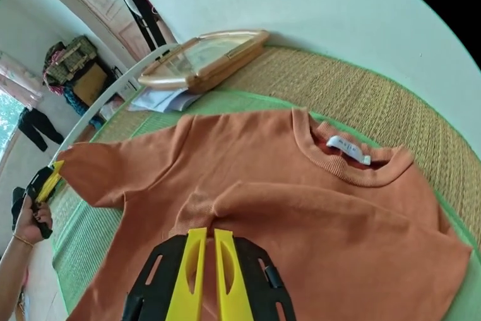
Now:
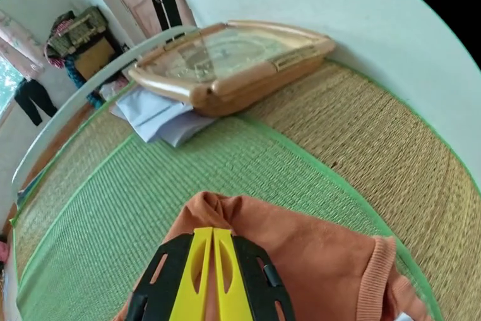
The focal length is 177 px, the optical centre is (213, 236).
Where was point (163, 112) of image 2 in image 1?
[169, 96]
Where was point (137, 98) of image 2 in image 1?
[147, 96]
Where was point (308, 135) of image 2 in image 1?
[254, 87]
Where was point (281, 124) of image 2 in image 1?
[239, 86]
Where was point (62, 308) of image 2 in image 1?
[102, 231]
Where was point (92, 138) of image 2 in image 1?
[117, 128]
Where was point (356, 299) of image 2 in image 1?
[294, 137]
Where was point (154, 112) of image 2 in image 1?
[163, 98]
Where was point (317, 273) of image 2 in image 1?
[267, 133]
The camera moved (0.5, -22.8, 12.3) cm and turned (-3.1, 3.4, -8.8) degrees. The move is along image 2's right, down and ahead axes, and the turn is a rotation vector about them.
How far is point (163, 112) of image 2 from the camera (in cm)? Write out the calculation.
In image 1: (169, 96)
Lens distortion: too large to triangulate
Depth ≈ 26.7 cm
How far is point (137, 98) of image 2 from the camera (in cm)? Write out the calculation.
In image 1: (147, 96)
Lens distortion: too large to triangulate
Depth ≈ 34.3 cm
